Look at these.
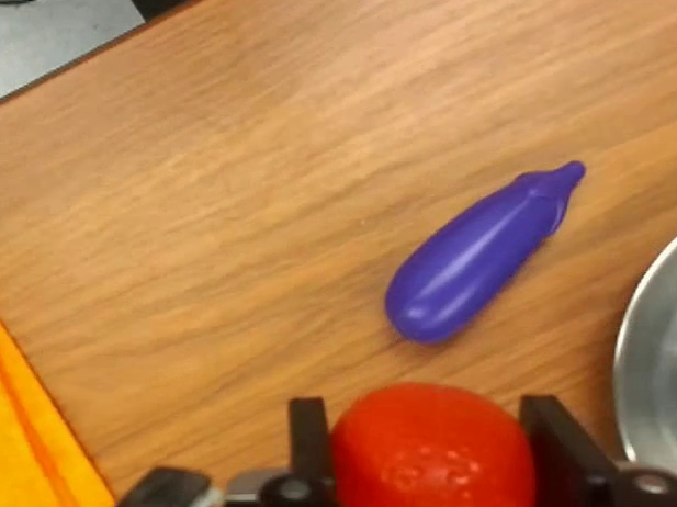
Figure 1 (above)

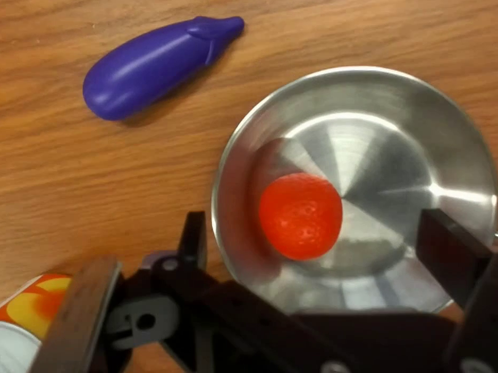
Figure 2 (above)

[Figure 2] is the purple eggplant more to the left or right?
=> Left.
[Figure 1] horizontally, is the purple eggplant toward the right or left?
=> Right.
